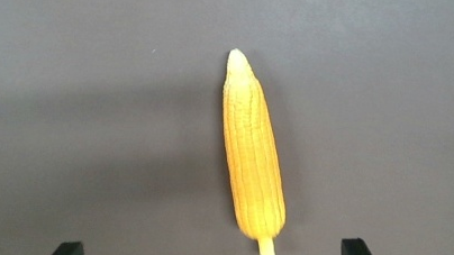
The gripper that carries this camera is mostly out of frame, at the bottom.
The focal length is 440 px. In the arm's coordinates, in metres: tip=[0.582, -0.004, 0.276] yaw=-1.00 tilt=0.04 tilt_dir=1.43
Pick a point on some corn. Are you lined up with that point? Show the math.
Corn: pixel (254, 169)
Spot straight below the gripper: (237, 128)
Gap right in the picture ≈ 0.016 m
Gap up in the picture ≈ -0.039 m
Picture right, in the arm's axes = (cos(yaw), sin(yaw)) = (cos(-1.00), sin(-1.00)) = (0.540, -0.841)
Picture up, in the arm's axes = (-sin(yaw), cos(yaw)) = (0.841, 0.540)
Move = gap right × picture right + gap up × picture up = 0.016 × (0.540, -0.841) + (-0.039) × (0.841, 0.540) = (-0.024, -0.035) m
New position = tip + move = (0.582, -0.004) + (-0.024, -0.035) = (0.558, -0.039) m
Distance to move = √((-0.024)² + (-0.035)²) = 0.042 m
Lined up (within 0.02 m)? 0.042 ≥ 0.02, so no
